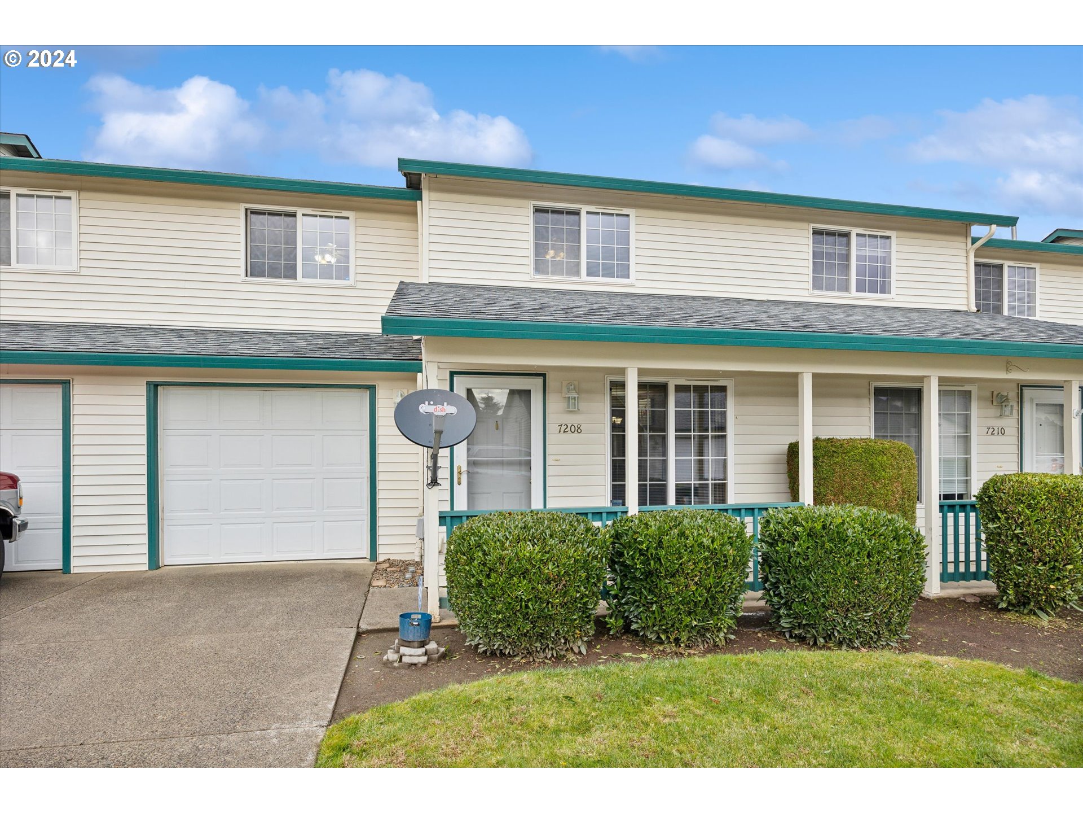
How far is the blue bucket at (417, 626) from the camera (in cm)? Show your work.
Opposite edges: (398, 628), (431, 628)
Physical size ≈ 23.8 cm
Apparent size = 431 − 398 = 33 px
Focal length ≈ 600 px
Distance from the camera = focal length × physical size / apparent size = 600 × 23.8 / 33 = 432.7 cm
